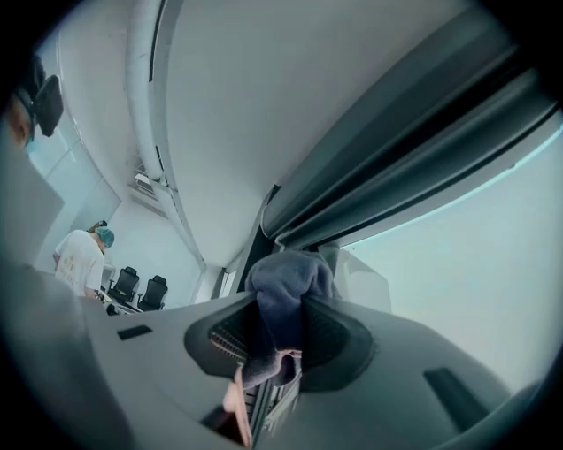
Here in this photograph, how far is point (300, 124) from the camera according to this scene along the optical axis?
15.6cm

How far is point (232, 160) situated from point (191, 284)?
12.746 feet

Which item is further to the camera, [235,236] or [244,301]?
[235,236]

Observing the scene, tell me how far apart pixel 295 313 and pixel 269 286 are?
3.0 cm

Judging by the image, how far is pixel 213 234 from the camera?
59.7cm

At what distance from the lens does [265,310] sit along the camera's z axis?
8.9 centimetres

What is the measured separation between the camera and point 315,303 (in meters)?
0.084

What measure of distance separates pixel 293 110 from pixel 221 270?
2164mm

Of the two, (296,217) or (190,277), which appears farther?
(190,277)

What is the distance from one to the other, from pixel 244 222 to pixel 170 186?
0.736 metres

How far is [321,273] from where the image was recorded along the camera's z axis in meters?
0.102

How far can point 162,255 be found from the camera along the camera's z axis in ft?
9.869

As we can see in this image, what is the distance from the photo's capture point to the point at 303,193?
0.115 metres

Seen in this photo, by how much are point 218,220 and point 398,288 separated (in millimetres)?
507

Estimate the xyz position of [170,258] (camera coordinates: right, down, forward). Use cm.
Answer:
(-311.0, 93.7, 305.1)

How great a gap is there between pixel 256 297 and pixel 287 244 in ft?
0.227

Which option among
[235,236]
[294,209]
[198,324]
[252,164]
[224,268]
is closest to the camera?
[198,324]

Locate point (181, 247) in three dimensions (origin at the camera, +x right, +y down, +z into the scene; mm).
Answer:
(-2909, 637, 3314)

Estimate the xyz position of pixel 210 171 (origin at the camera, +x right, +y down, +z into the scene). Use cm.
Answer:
(-15.6, -11.8, 26.1)

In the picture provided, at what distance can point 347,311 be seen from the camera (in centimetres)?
6.7

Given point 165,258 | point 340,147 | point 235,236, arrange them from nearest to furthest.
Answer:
point 340,147 → point 235,236 → point 165,258

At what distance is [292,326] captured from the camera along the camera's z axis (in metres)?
0.093
